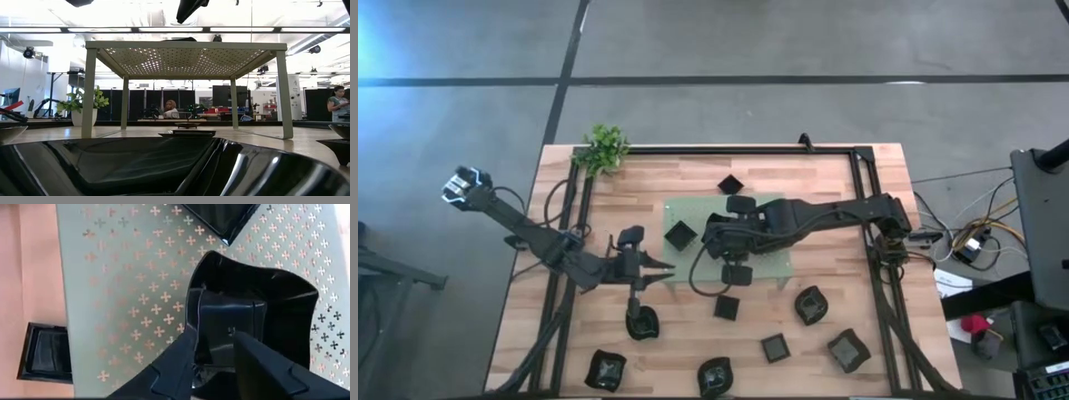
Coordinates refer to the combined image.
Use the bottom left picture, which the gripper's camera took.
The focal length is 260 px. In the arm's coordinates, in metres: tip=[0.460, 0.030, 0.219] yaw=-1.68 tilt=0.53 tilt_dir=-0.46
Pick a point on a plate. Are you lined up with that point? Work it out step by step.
Plate: pixel (289, 312)
Where the gripper would land: (187, 343)
Error right in the picture: about 0.070 m
Error up in the picture: about 0.022 m
Picture right, in the arm's axes = (cos(yaw), sin(yaw)) = (cos(-1.68), sin(-1.68)) = (-0.109, -0.994)
Picture up, in the arm's axes = (-sin(yaw), cos(yaw)) = (0.994, -0.109)
Move = error right * picture right + error up * picture up = 0.070 * (-0.109, -0.994) + 0.022 * (0.994, -0.109) = (0.014, -0.072) m
New position = tip + move = (0.460, 0.030) + (0.014, -0.072) = (0.474, -0.042) m
Distance to move = sqrt(0.014^2 + (-0.072)^2) = 0.073 m
Lined up (within 0.02 m)? 0.073 >= 0.02, so no
